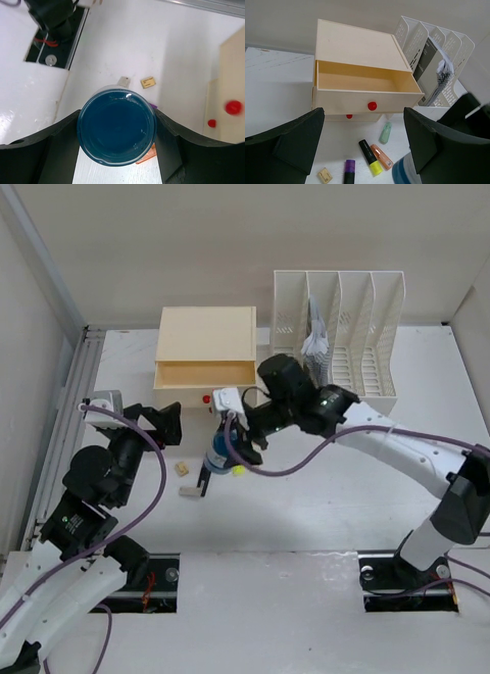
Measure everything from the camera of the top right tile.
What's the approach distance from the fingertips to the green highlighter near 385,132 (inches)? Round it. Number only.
5
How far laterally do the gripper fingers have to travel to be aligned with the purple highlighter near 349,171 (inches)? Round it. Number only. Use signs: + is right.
-2
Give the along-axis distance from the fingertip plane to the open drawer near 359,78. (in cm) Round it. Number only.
19
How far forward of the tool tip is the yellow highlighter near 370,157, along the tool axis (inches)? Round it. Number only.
2
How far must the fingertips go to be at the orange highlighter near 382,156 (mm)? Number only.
344
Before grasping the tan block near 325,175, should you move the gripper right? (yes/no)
No.
